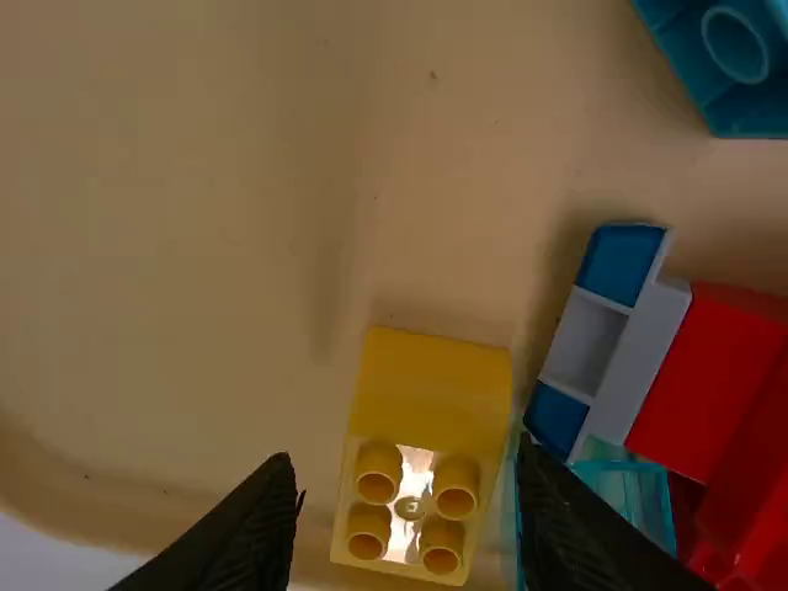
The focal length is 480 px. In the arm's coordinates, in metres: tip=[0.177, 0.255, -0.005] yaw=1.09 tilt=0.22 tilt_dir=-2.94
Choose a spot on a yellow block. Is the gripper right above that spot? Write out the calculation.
Yellow block: pixel (434, 389)
Where the gripper would land: (409, 463)
Gap right in the image: about 0.004 m
Gap up in the image: about 0.014 m
Image right, in the arm's axes = (cos(yaw), sin(yaw)) = (cos(1.09), sin(1.09)) = (0.462, 0.887)
Image up, in the arm's axes = (-sin(yaw), cos(yaw)) = (-0.887, 0.462)
Move = gap right * image right + gap up * image up = 0.004 * (0.462, 0.887) + 0.014 * (-0.887, 0.462) = (-0.011, 0.010) m
New position = tip + move = (0.177, 0.255) + (-0.011, 0.010) = (0.166, 0.265) m
Distance to move = sqrt((-0.011)^2 + 0.010^2) = 0.015 m
Lined up (within 0.02 m)? 0.015 < 0.02, so yes
